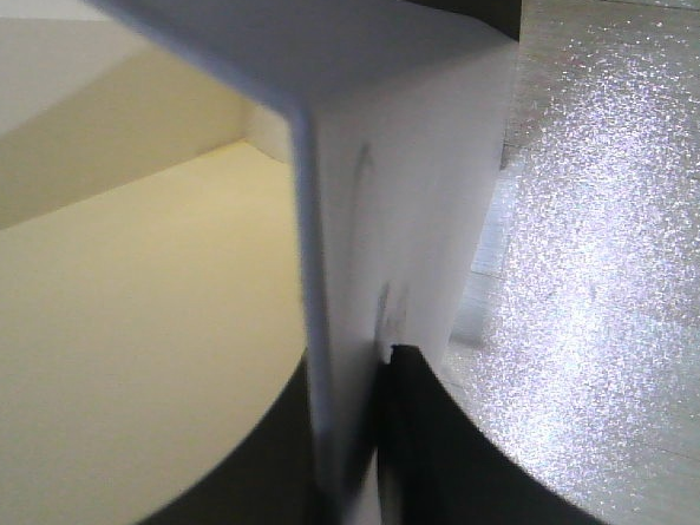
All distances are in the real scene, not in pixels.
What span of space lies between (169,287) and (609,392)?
44.4 centimetres

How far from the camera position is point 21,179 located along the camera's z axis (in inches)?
14.29

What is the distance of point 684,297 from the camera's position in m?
0.53

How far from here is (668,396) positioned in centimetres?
55.7

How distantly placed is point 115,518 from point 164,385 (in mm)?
79

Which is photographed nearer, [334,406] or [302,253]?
[302,253]

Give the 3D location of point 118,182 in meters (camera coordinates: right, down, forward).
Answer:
(-0.172, -0.060, 0.439)

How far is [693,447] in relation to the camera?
560mm

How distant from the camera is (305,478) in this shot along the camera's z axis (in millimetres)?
74

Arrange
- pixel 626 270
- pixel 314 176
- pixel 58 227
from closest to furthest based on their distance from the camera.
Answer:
1. pixel 314 176
2. pixel 58 227
3. pixel 626 270

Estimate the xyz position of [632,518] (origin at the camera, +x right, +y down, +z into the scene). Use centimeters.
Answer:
(28.5, 25.9, 60.2)

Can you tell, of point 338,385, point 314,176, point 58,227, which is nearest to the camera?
point 314,176

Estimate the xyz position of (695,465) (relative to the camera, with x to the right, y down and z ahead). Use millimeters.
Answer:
(329, 193, 564)

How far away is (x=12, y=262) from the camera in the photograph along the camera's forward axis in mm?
342

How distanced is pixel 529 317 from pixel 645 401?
0.13 meters

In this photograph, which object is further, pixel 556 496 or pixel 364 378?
pixel 364 378

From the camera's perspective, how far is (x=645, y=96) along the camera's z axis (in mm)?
499

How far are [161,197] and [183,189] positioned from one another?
0.068 feet

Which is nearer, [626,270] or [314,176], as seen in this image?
[314,176]

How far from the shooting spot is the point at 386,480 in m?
0.11

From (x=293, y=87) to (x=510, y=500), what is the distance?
0.05 metres

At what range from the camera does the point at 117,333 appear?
29.2cm

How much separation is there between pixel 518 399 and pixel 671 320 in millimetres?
167
